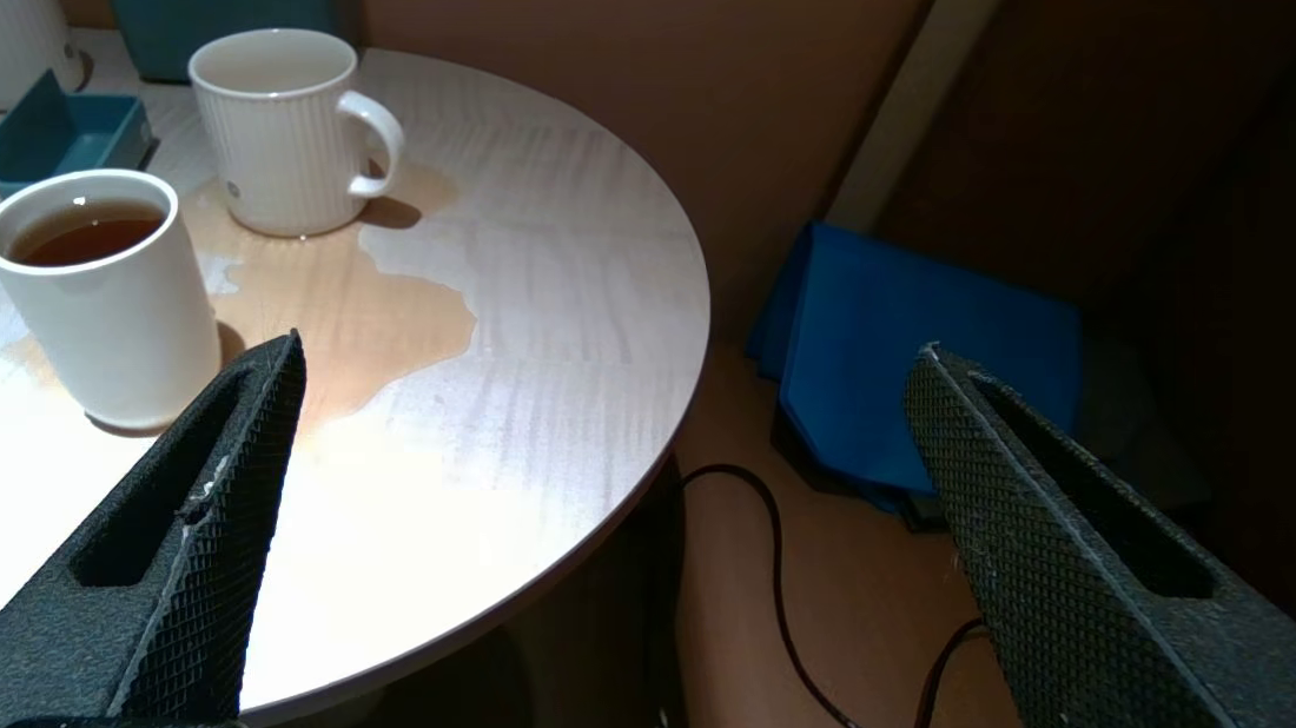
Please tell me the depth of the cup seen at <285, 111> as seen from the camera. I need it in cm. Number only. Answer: 40.9
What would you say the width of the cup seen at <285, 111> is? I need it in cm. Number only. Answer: 9.7
